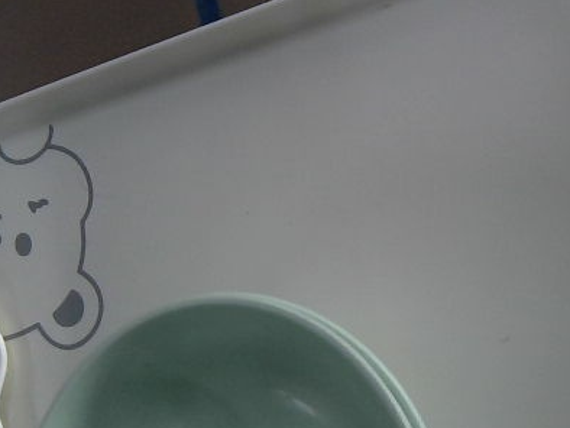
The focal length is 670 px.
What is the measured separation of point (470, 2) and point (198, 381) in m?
0.171

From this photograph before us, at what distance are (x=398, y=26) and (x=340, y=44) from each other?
23mm

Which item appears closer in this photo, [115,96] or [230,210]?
[230,210]

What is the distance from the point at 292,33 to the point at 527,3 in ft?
0.295

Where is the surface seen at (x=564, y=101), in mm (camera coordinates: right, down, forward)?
(100, -40, 236)

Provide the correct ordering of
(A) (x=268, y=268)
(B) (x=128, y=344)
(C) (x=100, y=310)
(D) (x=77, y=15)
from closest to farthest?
(B) (x=128, y=344) → (A) (x=268, y=268) → (C) (x=100, y=310) → (D) (x=77, y=15)

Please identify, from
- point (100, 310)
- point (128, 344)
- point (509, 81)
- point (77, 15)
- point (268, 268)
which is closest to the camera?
point (128, 344)

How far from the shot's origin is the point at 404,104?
25.5 centimetres

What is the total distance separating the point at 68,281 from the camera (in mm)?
295

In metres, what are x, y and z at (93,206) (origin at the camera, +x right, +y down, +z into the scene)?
(-0.083, -0.003, 0.295)

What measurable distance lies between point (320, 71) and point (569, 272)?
0.397ft

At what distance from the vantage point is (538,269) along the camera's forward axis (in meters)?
0.232

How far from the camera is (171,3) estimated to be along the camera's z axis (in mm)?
295

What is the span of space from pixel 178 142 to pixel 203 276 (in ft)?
0.189

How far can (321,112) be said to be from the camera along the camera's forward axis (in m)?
0.265

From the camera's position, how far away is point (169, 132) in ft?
0.940

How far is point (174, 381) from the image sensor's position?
0.758 ft

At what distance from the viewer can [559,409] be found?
224 mm

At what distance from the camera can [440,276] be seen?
0.243 meters

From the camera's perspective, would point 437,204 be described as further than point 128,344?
Yes

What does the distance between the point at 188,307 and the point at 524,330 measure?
0.386 ft

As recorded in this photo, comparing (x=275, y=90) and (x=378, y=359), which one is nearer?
(x=378, y=359)

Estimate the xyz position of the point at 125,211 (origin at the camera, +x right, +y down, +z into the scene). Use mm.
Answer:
(-68, -1, 289)
